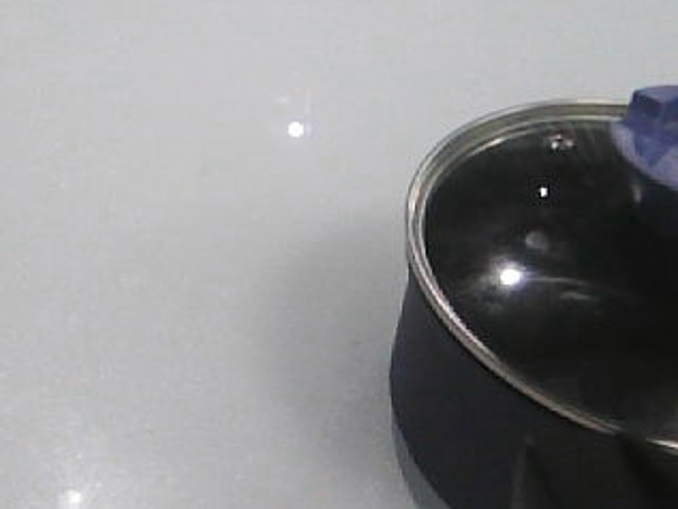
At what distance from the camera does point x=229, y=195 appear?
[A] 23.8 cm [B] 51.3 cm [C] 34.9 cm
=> B
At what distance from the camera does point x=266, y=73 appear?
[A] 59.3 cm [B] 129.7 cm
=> A
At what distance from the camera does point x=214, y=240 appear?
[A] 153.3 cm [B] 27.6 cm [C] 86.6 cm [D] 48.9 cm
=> D
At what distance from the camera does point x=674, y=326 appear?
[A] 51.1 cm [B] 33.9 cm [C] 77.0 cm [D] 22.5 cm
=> B
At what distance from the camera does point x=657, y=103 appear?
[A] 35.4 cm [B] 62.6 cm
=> A
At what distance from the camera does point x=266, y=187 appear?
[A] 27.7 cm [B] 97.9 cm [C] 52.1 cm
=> C
